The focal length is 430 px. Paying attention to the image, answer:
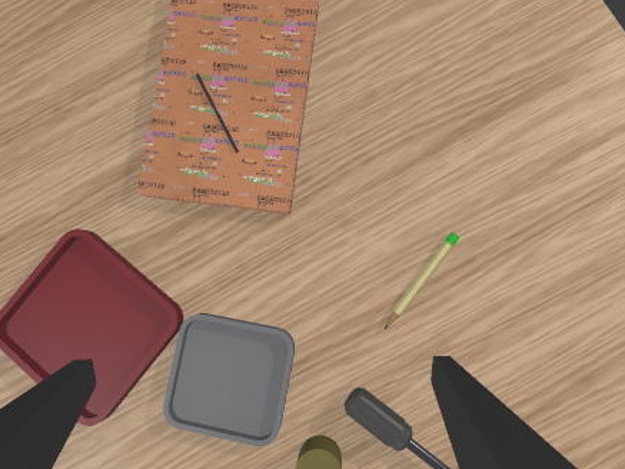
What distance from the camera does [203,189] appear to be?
1.278ft

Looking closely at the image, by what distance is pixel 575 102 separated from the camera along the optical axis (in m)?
0.386

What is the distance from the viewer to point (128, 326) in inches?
15.48

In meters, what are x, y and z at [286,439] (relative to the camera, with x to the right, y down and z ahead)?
(-0.022, 0.175, 0.378)

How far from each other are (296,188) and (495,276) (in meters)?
0.191

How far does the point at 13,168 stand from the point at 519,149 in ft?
1.558

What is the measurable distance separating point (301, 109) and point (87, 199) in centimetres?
21.8

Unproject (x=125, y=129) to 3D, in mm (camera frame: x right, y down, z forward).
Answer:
(-179, -101, 414)

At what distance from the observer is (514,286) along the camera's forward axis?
376 mm

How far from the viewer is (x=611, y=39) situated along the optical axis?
389 millimetres

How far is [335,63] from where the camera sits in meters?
0.405

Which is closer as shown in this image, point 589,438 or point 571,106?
point 589,438

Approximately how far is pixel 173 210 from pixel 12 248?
0.520ft

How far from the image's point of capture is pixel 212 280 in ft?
1.295

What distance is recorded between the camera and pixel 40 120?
420 mm

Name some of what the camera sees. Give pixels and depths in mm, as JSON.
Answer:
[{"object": "tray", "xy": [229, 379], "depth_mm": 383}, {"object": "book", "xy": [246, 92], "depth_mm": 395}, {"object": "screwdriver", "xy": [394, 431], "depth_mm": 350}, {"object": "pencil", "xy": [422, 278], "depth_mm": 374}, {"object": "cylinder", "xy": [319, 466], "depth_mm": 346}]

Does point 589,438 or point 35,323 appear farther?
point 35,323
